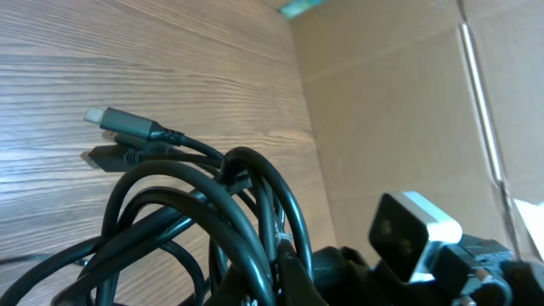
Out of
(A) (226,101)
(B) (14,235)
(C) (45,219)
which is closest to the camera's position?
(B) (14,235)

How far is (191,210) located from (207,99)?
47.5 cm

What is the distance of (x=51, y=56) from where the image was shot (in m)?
0.33

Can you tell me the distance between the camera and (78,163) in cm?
32.9

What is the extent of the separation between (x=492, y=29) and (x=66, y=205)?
861mm

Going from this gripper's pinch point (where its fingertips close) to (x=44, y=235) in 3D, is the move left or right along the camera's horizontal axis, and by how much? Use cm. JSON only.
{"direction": "left", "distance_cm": 24.2}

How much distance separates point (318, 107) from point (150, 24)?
54.1 centimetres

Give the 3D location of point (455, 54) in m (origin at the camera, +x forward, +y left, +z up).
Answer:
(0.660, -0.439, 0.238)

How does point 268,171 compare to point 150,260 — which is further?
point 150,260

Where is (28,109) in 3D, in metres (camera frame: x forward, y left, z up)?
(0.300, 0.268, 0.048)

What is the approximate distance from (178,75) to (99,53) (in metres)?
0.13

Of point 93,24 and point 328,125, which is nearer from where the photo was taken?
point 93,24

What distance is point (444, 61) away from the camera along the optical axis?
0.67m

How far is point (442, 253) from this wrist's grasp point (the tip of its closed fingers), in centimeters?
10.5

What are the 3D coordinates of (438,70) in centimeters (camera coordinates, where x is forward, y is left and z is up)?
(68.1, -41.1, 20.5)

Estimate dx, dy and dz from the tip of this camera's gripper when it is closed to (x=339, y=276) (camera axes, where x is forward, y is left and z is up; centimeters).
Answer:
(8.8, -4.5, -4.8)

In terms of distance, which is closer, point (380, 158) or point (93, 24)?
point (93, 24)

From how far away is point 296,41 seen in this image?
88.5cm

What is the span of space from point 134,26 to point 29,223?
12.08 inches

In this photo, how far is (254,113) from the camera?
64.1cm

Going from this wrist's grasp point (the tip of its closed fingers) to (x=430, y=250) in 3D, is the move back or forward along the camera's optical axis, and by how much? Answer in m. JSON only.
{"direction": "forward", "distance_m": 0.052}

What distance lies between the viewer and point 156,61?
447 millimetres

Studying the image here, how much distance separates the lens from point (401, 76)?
2.388 ft

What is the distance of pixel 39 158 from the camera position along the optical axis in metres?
0.30

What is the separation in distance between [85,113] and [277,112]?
17.94 inches

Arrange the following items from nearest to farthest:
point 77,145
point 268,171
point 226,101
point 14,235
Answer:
point 268,171, point 14,235, point 77,145, point 226,101

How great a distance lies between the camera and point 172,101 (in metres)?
0.46
